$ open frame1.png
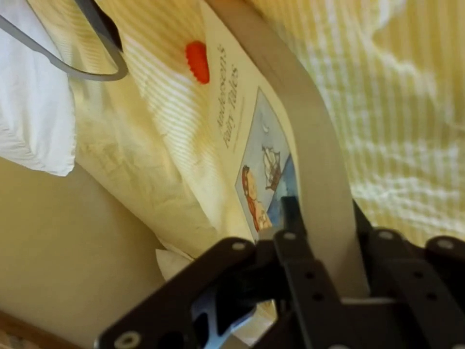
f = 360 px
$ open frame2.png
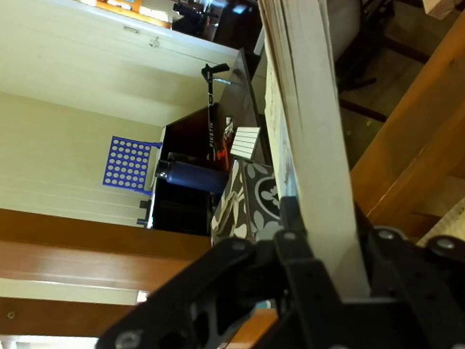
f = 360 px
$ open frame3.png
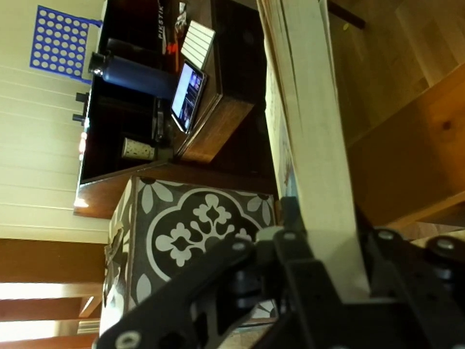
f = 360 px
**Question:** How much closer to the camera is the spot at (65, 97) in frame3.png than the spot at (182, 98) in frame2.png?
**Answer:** 50 centimeters

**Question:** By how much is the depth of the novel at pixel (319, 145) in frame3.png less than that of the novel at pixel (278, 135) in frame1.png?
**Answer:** 3 centimeters

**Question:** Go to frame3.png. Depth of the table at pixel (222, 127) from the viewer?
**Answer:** 107 centimeters

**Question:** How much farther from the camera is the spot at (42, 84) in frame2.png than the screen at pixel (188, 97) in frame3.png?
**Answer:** 88 centimeters

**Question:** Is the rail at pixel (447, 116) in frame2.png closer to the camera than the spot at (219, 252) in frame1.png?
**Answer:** no

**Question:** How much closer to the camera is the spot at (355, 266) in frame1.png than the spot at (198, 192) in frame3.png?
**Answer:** 17 centimeters

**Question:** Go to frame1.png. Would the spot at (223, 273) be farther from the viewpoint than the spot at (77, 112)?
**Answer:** no

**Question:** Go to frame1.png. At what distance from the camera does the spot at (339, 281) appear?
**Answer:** 12 centimeters

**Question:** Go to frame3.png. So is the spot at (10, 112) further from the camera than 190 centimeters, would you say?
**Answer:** no

